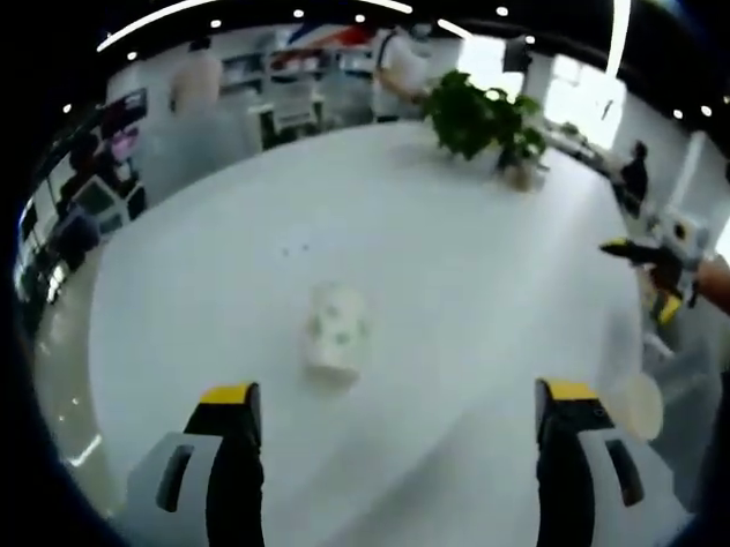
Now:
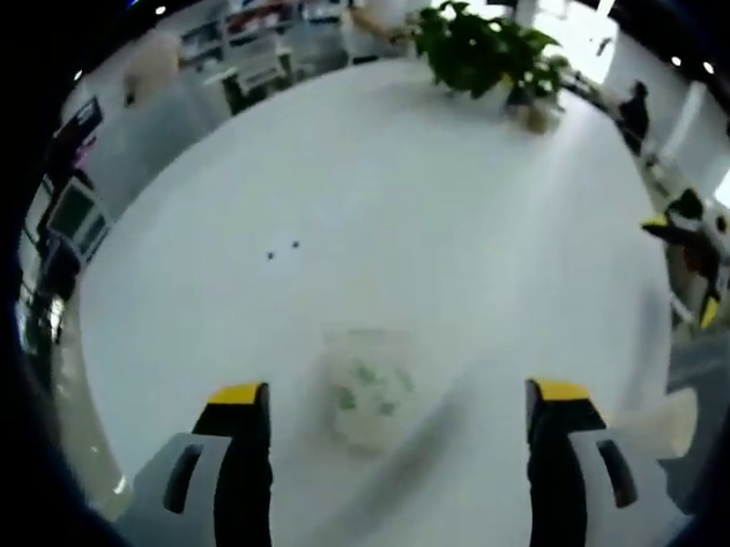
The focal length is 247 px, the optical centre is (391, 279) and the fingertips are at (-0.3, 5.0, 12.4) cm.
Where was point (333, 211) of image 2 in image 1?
[337, 233]
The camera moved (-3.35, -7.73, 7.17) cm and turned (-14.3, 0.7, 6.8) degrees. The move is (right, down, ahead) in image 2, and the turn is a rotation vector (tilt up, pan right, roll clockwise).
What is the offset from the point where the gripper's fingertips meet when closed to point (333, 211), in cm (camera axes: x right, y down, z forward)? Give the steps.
In image 1: (337, 233)
Lens distortion: small
Corrected for the turn = (337, 233) rotated by (14.3, -0.7, -6.8) degrees = (320, 172)
Parallax in y = 172 − 211 = -39 px
Pixels from centre = 172 − 279 = -107 px
Depth = (focal length × move down − pixels from centre × move ahead) ÷ parallax = (247 × (-7.73) − (-107) × 7.17) ÷ (-39) = (-1909.31 − (-767.19)) ÷ (-39) = -1142.12 ÷ (-39) = 29.3 cm
Right of the camera ≈ -7.2 cm
Down from the camera ≈ -8.4 cm
Offset = (right, down, depth) − fingertips = (-7.2, -8.4, 29.3) − (-0.3, 5.0, 12.4) = (-6.9, -13.4, 16.9) cm
Between the fingers? no
